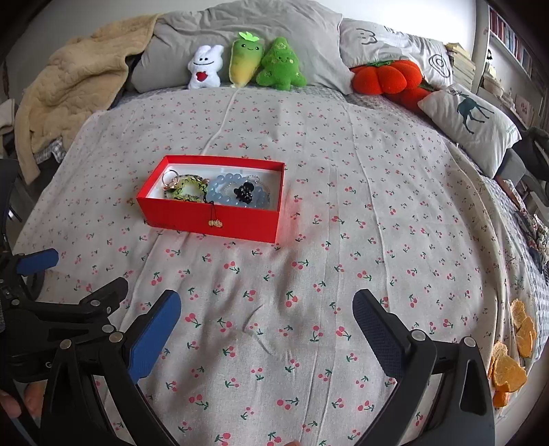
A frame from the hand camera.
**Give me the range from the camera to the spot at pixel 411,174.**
358mm.

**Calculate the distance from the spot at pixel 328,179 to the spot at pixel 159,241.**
273mm.

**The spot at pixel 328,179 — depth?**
329mm.

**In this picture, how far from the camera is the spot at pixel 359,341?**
176mm.

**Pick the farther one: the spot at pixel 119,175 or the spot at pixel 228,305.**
The spot at pixel 119,175.

